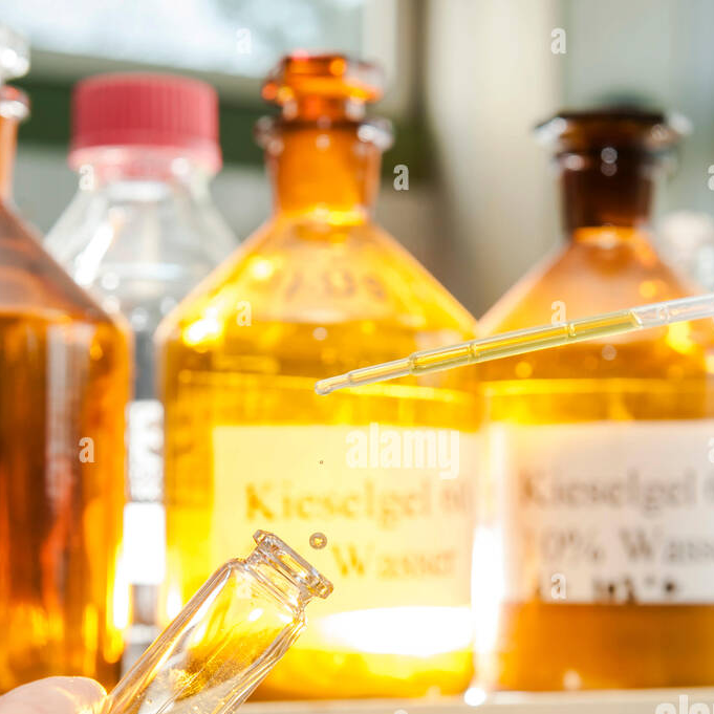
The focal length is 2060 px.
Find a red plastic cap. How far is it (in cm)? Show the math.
Position in the image: (145, 117)
Endpoints: (71, 113), (217, 120)
Span in pixels = √((217 − 71)² + (120 − 113)²) = 146 px
Physical span ≈ 5.6 cm
Depth = focal length × physical span / span in pixels = 2060 × 5.6 / 146 = 79.0 cm
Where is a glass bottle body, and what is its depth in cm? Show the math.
Position in the image: (339, 437)
Endpoints: (284, 62), (366, 694)
Span in pixels = √((366 − 284)² + (694 − 62)²) = 637 px
Physical span ≈ 23.2 cm
Depth = focal length × physical span / span in pixels = 2060 × 23.2 / 637 = 75.0 cm
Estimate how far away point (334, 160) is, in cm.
78.6
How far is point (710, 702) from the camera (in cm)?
77.0
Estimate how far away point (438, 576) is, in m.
0.751
